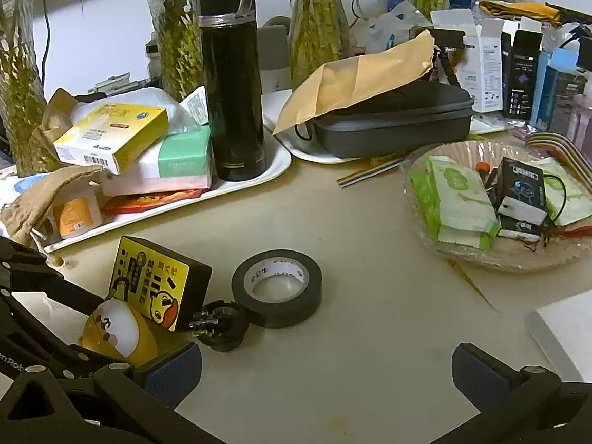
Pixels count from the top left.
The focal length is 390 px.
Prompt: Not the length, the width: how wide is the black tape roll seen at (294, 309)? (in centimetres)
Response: The width of the black tape roll seen at (294, 309) is 7.1 cm.

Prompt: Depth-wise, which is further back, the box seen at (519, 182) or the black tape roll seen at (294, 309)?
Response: Of the box seen at (519, 182) and the black tape roll seen at (294, 309), the more remote from the camera is the box.

